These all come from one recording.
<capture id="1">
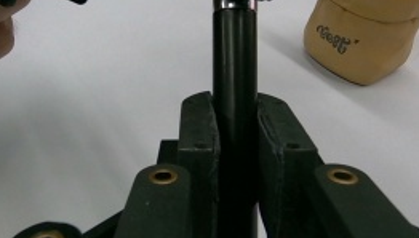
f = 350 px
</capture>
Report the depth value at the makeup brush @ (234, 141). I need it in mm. 84 mm
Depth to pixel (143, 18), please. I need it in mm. 361 mm
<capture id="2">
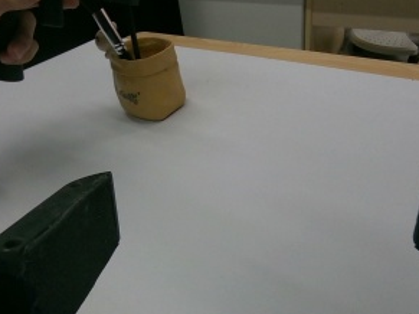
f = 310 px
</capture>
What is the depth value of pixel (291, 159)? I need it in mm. 291 mm
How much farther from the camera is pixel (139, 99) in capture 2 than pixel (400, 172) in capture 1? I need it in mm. 143 mm
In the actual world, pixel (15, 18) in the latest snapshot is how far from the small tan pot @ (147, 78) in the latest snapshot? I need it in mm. 124 mm
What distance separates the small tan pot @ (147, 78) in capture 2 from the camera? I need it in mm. 349 mm
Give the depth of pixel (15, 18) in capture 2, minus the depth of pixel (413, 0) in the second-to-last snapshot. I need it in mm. 65 mm
